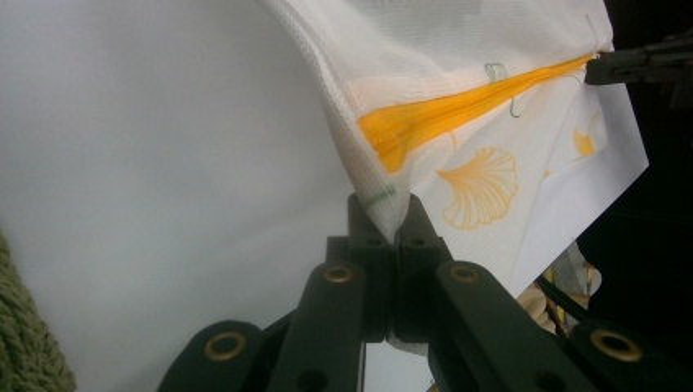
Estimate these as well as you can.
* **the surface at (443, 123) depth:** 224 millimeters.
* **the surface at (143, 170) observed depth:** 145 millimeters.
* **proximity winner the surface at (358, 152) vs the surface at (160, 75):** The surface at (358, 152).
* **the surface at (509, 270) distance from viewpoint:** 251 millimeters.
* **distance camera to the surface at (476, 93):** 244 millimeters.
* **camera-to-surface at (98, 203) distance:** 137 millimeters.
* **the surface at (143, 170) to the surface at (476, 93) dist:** 209 millimeters.
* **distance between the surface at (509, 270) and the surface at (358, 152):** 195 millimeters.
